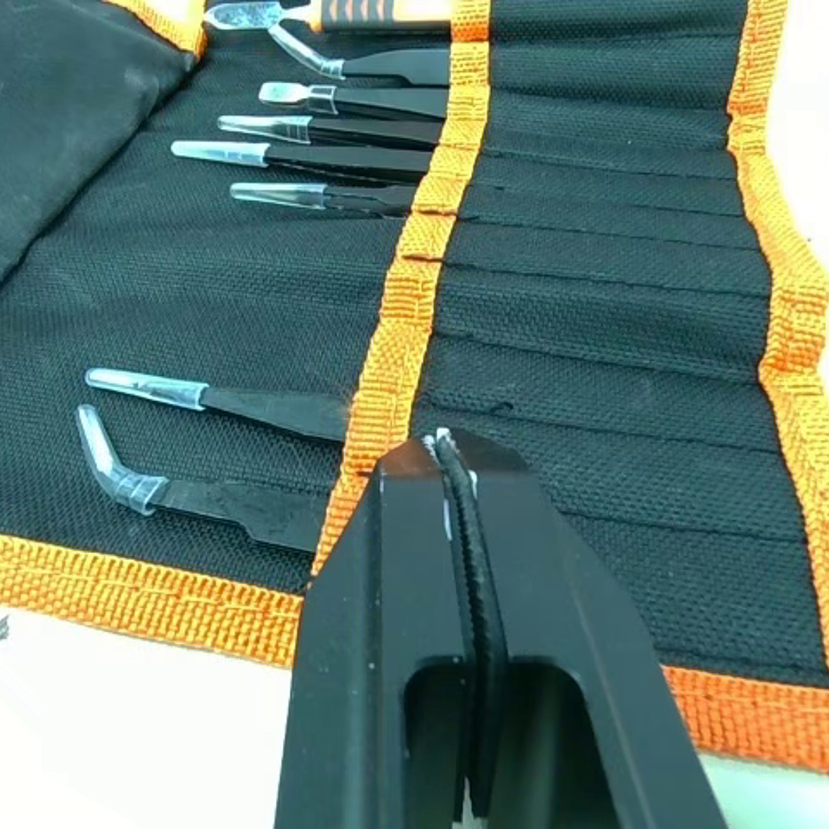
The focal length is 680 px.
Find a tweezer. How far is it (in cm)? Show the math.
Location: (405, 104)
Endpoints: (259, 98), (446, 105)
Span in the image = √((446 − 259)² + (105 − 98)²) = 187 px
Physical span ≈ 5.0 cm
Depth = focal length × physical span / span in the image = 680 × 5.0 / 187 = 18.2 cm
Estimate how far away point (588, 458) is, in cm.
10.4
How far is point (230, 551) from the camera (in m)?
0.100
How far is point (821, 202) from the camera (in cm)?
13.9
